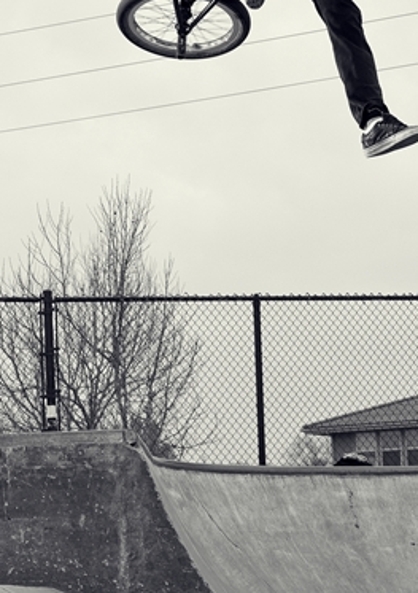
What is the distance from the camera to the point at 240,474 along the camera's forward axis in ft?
26.0

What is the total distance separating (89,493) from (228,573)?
920mm

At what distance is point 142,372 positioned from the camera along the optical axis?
15.4 meters

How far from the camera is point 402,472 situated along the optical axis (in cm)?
841

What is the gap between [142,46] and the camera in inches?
268

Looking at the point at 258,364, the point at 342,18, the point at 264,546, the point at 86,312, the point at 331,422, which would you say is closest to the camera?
the point at 342,18

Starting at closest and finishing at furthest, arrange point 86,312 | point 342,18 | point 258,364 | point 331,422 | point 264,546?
point 342,18 → point 264,546 → point 258,364 → point 331,422 → point 86,312

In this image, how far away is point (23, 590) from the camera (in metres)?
5.82

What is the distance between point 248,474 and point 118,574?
200cm

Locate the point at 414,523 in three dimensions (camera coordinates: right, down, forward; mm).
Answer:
(1275, 1414, 7833)

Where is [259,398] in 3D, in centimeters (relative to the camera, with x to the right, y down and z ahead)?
(44, 87, 1079)

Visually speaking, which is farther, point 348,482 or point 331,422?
point 331,422

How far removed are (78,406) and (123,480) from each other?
9.30m

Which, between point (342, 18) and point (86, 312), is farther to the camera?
point (86, 312)

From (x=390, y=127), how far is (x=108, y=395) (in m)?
9.79

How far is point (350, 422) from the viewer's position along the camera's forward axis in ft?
49.9

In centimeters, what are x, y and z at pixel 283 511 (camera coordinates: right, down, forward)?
(45, 130, 761)

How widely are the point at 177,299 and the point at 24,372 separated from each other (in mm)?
5479

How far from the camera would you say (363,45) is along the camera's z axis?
20.4ft

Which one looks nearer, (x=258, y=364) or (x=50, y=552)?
(x=50, y=552)

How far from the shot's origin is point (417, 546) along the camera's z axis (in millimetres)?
7676

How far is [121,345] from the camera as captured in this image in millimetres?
15088

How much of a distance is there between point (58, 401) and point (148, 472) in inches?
118
